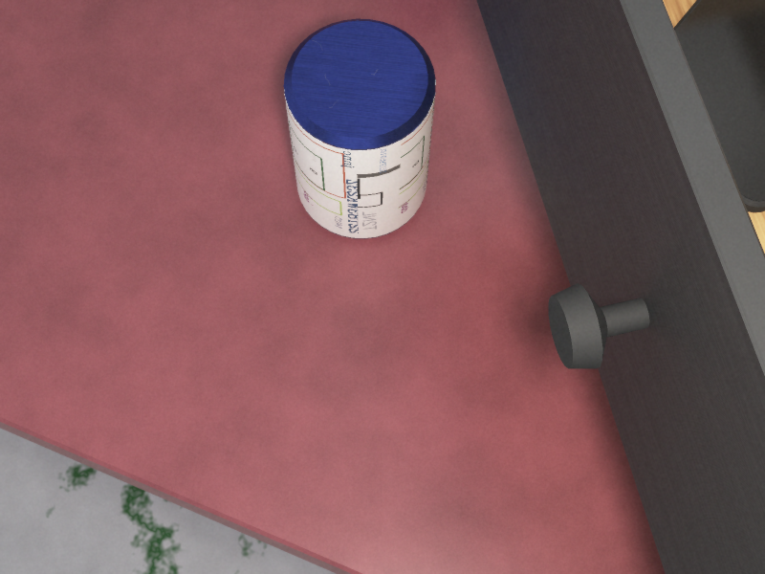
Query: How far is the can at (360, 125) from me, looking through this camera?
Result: 53.3 centimeters.
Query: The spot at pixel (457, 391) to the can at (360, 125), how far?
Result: 15.6 centimeters.
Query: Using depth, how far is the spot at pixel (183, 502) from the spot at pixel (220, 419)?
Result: 4.7 centimeters.
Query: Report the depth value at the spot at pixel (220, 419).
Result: 59.2 centimeters.
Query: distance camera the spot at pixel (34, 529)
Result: 143.8 centimeters.
